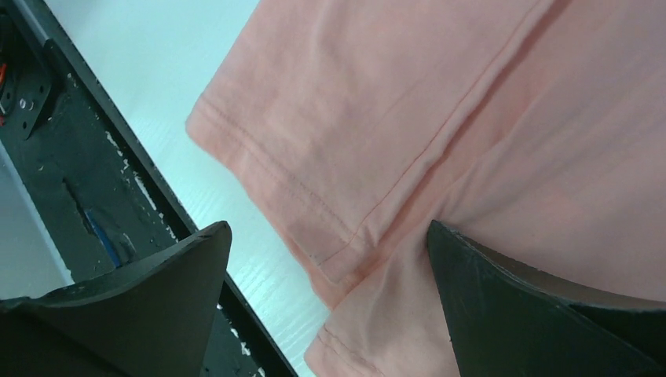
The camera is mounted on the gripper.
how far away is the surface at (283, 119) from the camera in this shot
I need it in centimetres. approximately 18.6 centimetres
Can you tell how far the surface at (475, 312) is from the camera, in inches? approximately 4.0 inches
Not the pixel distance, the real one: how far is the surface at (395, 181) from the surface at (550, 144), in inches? approximately 2.5 inches
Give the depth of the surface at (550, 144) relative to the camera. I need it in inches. approximately 5.1 inches
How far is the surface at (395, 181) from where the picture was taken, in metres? approximately 0.158 metres
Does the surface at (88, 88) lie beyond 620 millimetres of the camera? nope
